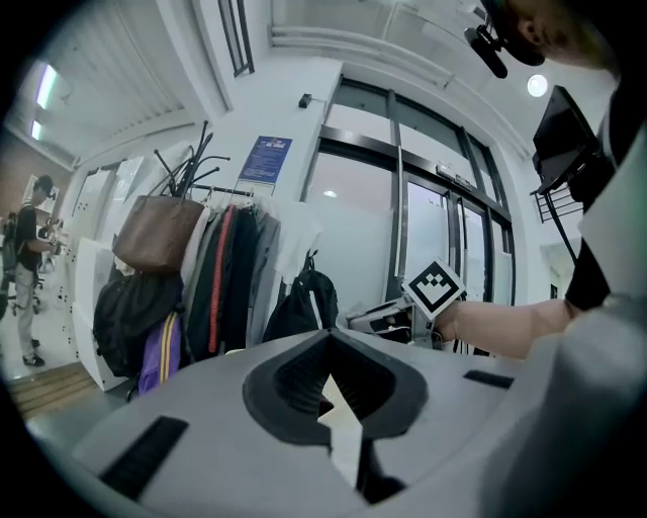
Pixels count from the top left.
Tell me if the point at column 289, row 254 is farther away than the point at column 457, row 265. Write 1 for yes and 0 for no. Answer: 0
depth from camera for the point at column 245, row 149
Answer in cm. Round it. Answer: Approximately 99 cm.
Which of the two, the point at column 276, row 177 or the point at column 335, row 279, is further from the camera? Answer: The point at column 335, row 279.
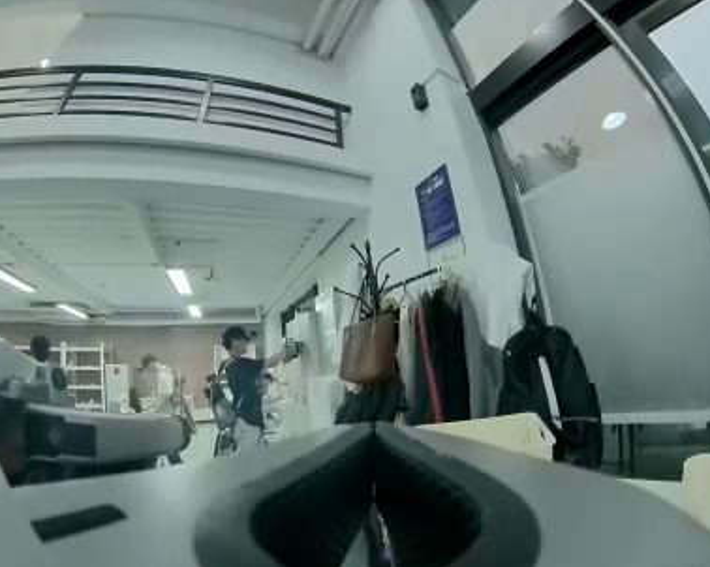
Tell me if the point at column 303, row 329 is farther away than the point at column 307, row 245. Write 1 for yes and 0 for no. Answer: 0
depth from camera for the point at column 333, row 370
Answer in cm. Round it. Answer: Approximately 210 cm.
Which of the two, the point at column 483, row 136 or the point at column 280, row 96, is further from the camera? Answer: The point at column 280, row 96.
